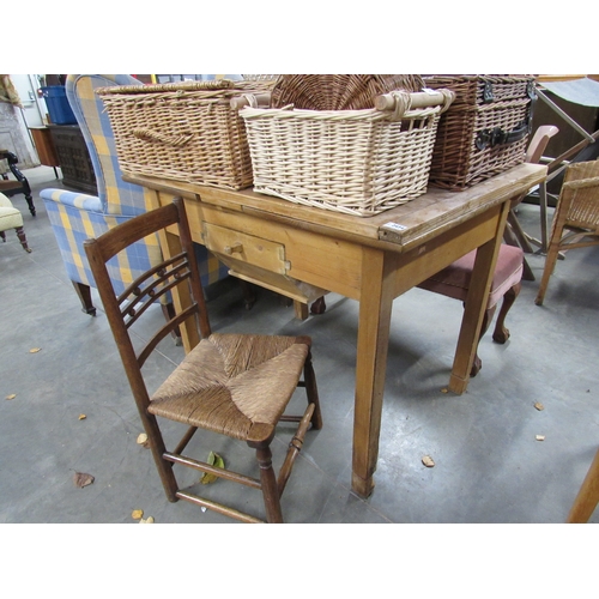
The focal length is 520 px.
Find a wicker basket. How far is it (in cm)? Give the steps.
Location: (345, 152)
Opposite edges: (252, 162), (434, 140)
Apparent size = sqrt((434 - 252)^2 + (162 - 140)^2) = 183 px
True size: about 42.4 cm
Depth = focal length * true size / apparent size = 520 * 42.4 / 183 = 120.5 cm
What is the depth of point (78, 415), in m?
1.94
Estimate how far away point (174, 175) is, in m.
1.60
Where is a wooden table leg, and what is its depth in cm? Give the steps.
Location: (371, 363)
Opposite edges: (362, 495), (379, 250)
Apparent size = sqrt((379 - 362)^2 + (495 - 250)^2) = 246 px
True size: about 62.8 cm
Depth = focal length * true size / apparent size = 520 * 62.8 / 246 = 132.7 cm
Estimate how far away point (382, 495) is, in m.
1.58
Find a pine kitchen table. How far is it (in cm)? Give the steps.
Location: (355, 265)
Opposite edges: (128, 179), (488, 286)
Apparent size = sqrt((488 - 128)^2 + (286 - 179)^2) = 376 px
True size: about 97.9 cm
Depth = focal length * true size / apparent size = 520 * 97.9 / 376 = 135.4 cm
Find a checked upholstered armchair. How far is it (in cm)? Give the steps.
Location: (107, 201)
Opposite edges: (78, 74), (123, 288)
Apparent size = sqrt((123 - 78)^2 + (288 - 74)^2) = 219 px
True size: about 87.5 cm
Depth = focal length * true size / apparent size = 520 * 87.5 / 219 = 207.8 cm
